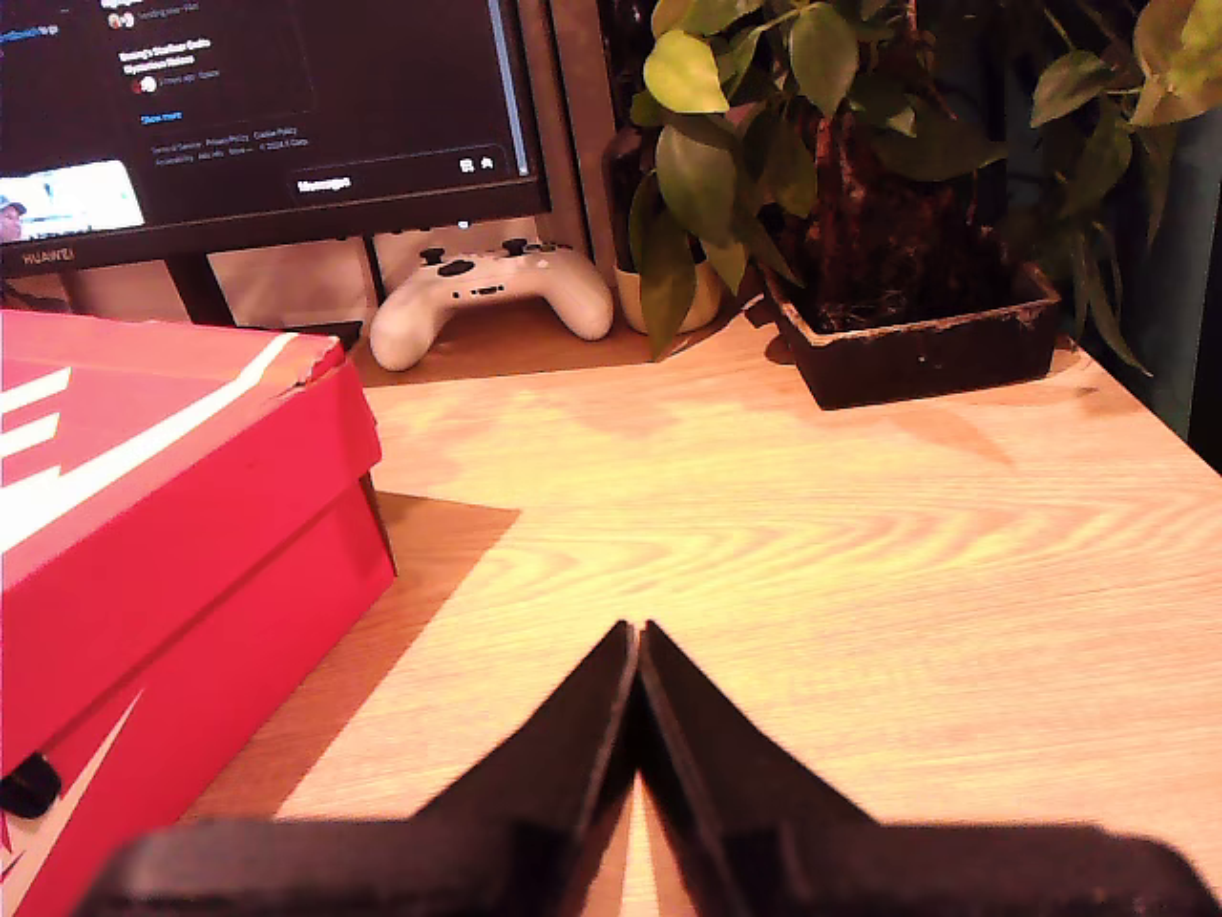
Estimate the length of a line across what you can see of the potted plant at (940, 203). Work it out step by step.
Real size ≈ 25.3 cm
Endpoints: (632, 203), (1159, 203)
Apparent size = 1159 − 632 = 527 px
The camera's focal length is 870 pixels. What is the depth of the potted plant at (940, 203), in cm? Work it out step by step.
Distance from the camera = focal length × real size / apparent size = 870 × 25.3 / 527 = 41.8 cm
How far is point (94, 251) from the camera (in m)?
0.473
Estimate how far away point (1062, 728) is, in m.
0.269
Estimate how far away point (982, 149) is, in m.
0.410
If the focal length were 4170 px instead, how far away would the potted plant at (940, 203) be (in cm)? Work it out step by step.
Distance from the camera = focal length × real size / apparent size = 4170 × 25.3 / 527 = 200.2 cm
